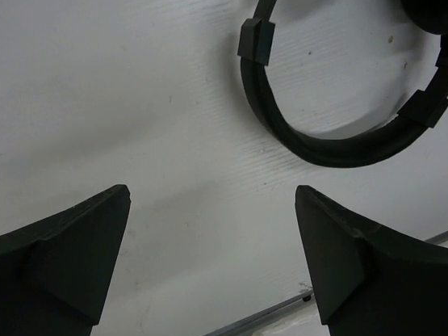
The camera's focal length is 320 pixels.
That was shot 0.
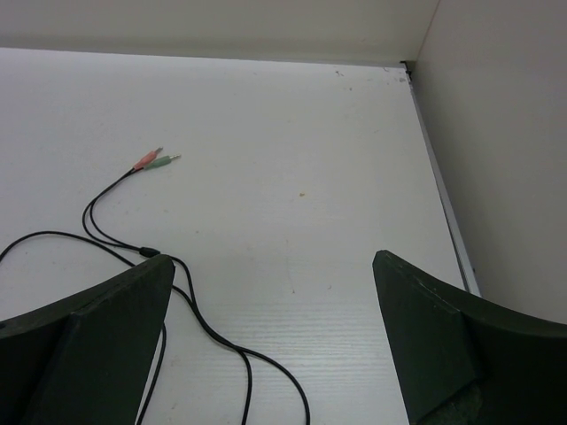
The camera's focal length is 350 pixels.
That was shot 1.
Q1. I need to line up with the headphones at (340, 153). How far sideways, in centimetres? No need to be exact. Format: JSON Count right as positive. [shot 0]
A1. {"right_cm": 9}

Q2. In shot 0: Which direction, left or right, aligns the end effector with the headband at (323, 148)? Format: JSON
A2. {"value": "right"}

